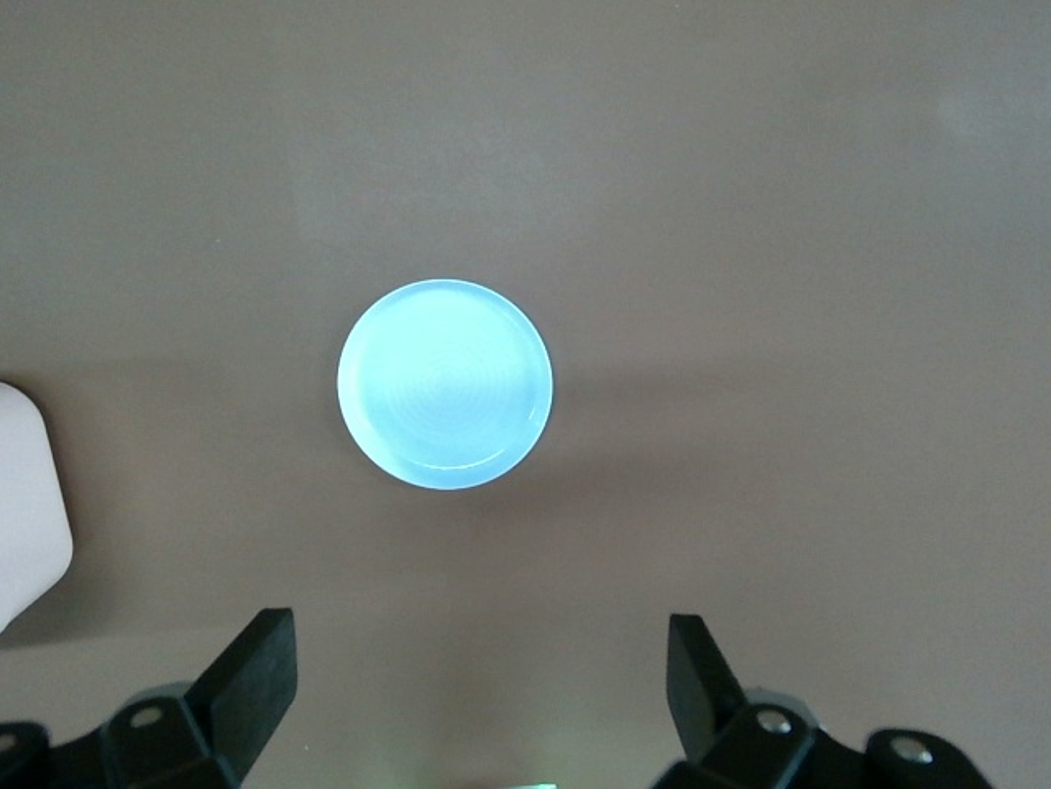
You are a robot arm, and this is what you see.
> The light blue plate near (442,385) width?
7.3 inches
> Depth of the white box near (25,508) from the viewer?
20.0 inches
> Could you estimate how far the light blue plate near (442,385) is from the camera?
22.2 inches
